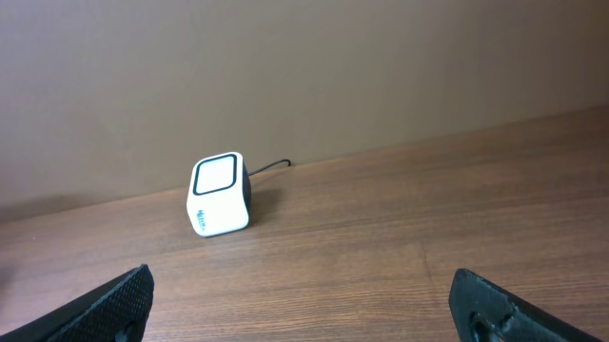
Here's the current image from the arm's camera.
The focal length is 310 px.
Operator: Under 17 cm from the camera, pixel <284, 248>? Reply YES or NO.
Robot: NO
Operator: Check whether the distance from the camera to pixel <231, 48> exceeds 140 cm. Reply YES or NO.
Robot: NO
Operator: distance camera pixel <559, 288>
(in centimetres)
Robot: In camera coordinates, pixel <559, 288> has a depth of 26.8 cm.
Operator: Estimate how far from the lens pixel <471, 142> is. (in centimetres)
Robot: Pixel <471, 142> has a depth from the camera of 54.4 cm.
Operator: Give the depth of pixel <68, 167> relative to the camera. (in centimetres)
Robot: Pixel <68, 167> sits 69.8 cm from the camera.
